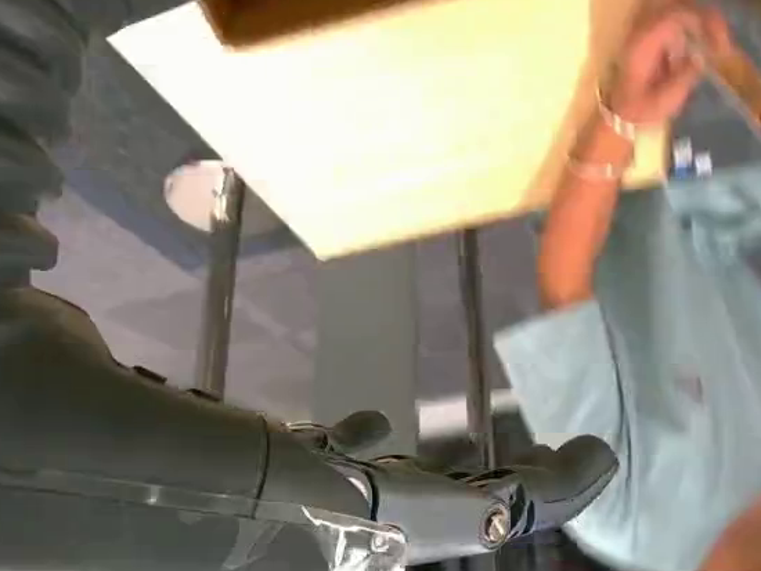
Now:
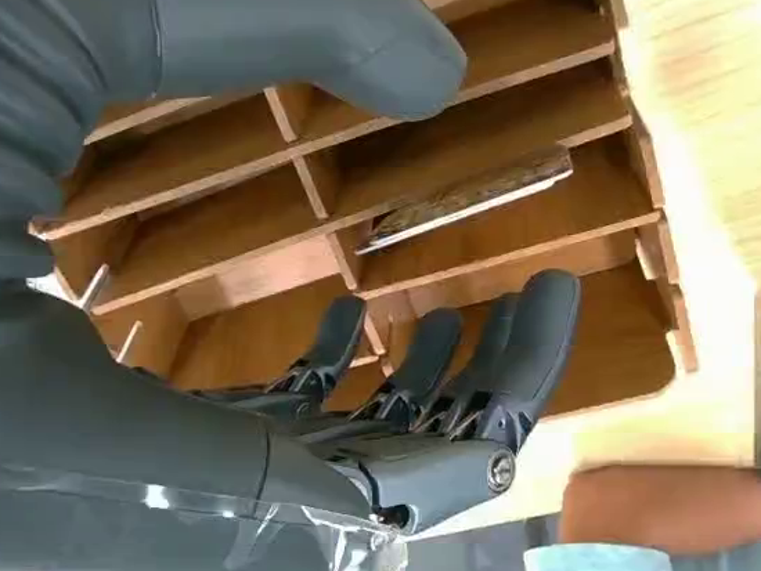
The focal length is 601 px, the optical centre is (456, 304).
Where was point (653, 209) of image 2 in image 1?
out of view
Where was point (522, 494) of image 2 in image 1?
[463, 192]
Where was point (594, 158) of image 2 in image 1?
out of view
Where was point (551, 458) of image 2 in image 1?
[488, 150]
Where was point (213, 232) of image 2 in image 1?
out of view
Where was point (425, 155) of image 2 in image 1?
out of view
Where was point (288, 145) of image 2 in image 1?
out of view
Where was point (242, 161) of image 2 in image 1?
out of view
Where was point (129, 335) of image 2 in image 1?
out of view
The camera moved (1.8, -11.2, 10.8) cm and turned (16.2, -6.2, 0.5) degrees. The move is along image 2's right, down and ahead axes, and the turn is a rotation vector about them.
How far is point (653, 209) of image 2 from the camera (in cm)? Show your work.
Match in image 1: out of view, so can't triangulate
Depth by eye ≈ 18.6 cm
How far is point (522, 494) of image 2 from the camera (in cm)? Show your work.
Match in image 1: (463, 192)
Lens distortion: small
Corrected for the turn = (463, 192) rotated by (-16.2, 6.2, -0.5) degrees = (528, 363)
Shift in y = 363 − 494 = -131 px
Pixels from centre = 363 − 304 = 59 px
Depth = (focal length × move down − pixels from centre × move ahead) ÷ shift = (601 × (-11.2) − 59 × 10.8) ÷ (-131) = (-6731.2 − 637.2) ÷ (-131) = -7368.4 ÷ (-131) = 56.2 cm
